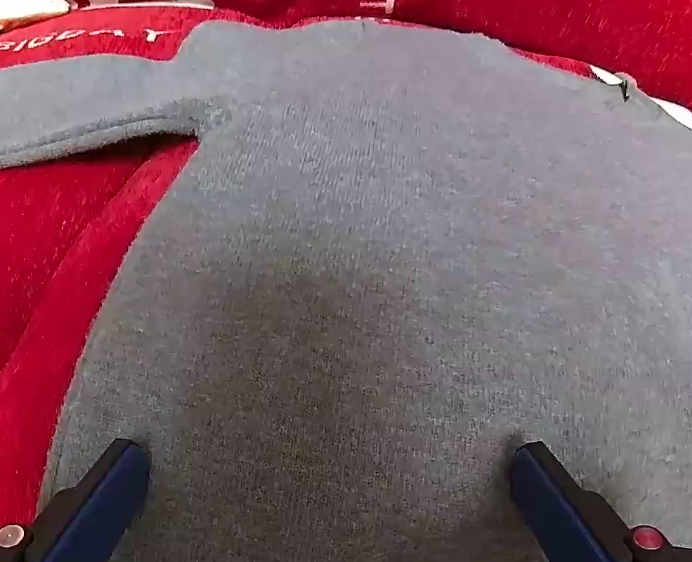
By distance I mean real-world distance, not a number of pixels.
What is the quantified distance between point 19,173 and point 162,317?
0.154 metres

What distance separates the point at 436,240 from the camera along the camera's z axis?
164 millimetres

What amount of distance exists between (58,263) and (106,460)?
0.127 meters

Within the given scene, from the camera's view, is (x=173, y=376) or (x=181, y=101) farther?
(x=181, y=101)

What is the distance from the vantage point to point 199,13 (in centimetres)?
36.5

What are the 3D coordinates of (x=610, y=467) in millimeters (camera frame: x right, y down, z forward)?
(94, 63, 121)

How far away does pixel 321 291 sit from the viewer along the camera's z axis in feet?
0.472

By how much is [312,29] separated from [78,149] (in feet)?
0.619

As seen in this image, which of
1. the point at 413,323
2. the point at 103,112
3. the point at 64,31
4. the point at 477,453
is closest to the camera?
the point at 477,453

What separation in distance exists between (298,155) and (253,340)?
0.090 m

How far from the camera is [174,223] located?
0.150 metres

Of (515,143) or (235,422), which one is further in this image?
(515,143)

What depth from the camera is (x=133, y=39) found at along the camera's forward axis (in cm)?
29.1

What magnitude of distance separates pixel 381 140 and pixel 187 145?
0.322 ft

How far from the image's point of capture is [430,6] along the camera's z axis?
34.7cm

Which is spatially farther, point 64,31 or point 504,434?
point 64,31

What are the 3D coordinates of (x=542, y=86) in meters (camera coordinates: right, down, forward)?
(0.146, -0.146, 0.276)

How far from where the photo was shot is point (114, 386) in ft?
0.364

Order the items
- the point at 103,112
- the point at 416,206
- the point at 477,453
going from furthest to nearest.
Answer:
the point at 103,112 → the point at 416,206 → the point at 477,453

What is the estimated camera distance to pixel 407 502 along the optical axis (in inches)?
4.24

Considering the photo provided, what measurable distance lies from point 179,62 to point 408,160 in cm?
18.2

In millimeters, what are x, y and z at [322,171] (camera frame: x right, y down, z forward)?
(-10, -46, 177)

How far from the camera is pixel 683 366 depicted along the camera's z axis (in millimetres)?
148
